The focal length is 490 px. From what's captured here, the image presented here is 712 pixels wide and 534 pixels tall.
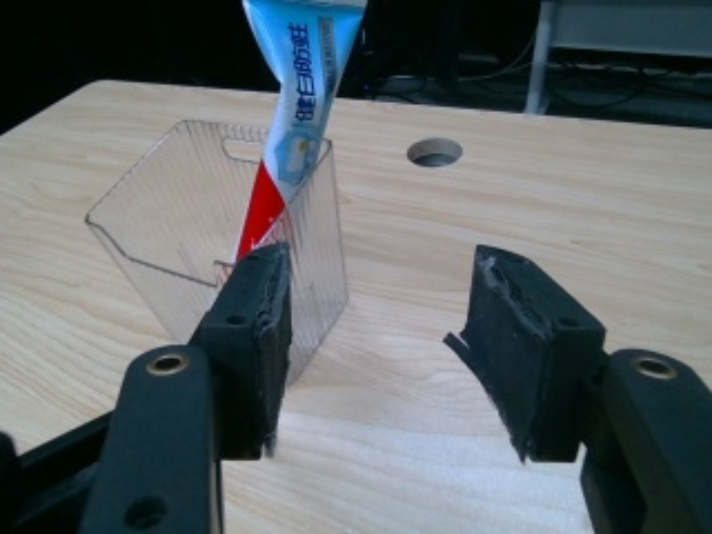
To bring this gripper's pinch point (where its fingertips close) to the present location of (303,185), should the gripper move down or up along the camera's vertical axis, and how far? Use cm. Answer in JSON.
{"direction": "up", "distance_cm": 4.6}

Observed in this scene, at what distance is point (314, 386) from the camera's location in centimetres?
28.2

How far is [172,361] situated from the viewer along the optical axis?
0.07 m

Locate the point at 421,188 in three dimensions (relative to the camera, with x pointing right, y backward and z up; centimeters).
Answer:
(5.4, -40.6, 6.6)

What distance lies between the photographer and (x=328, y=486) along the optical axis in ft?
0.79

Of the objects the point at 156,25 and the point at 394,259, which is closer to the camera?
the point at 394,259

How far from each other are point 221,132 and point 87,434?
24.6 centimetres

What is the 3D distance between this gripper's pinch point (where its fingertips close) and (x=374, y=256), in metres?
0.24

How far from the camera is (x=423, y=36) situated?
5.279 ft

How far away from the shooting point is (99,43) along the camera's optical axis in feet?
4.18

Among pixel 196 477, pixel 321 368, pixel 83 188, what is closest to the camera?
pixel 196 477

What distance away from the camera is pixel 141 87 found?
652 mm

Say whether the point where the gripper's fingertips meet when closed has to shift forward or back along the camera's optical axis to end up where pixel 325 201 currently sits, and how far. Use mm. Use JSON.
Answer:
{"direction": "forward", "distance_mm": 144}

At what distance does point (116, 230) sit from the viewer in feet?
0.86

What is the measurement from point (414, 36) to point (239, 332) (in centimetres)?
178.8

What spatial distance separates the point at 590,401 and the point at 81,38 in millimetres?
1502

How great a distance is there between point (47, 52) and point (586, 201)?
51.08 inches

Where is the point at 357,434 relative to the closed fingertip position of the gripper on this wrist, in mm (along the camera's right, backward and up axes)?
(-5, -145, -83)

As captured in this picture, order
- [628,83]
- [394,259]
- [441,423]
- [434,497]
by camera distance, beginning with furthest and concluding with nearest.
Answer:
[628,83], [394,259], [441,423], [434,497]

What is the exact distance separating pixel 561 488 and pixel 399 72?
6.397ft

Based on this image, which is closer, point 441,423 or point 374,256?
point 441,423

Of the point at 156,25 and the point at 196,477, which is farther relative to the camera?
the point at 156,25

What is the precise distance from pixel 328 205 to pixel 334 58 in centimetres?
7.5

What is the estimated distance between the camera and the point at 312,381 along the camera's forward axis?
0.934 ft

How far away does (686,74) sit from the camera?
1671mm

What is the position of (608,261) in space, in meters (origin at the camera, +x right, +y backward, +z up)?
(0.166, -0.323, 0.004)

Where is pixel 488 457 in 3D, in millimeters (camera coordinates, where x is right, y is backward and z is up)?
(65, -241, -94)
